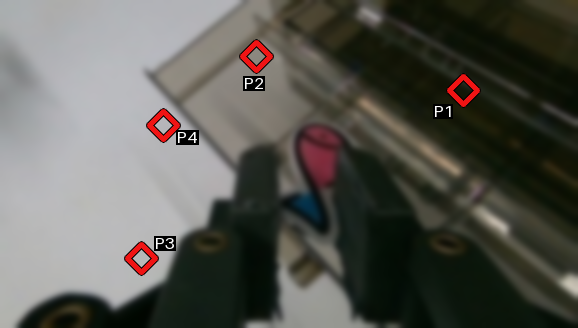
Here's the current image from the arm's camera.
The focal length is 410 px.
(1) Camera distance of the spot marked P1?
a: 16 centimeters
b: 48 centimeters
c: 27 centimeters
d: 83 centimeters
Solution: a
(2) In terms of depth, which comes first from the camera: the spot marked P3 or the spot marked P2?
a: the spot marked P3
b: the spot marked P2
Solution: a
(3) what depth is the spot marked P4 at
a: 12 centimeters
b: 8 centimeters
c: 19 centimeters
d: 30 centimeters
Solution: d
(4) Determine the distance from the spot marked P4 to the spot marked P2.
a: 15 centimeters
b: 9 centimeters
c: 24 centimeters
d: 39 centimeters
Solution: b
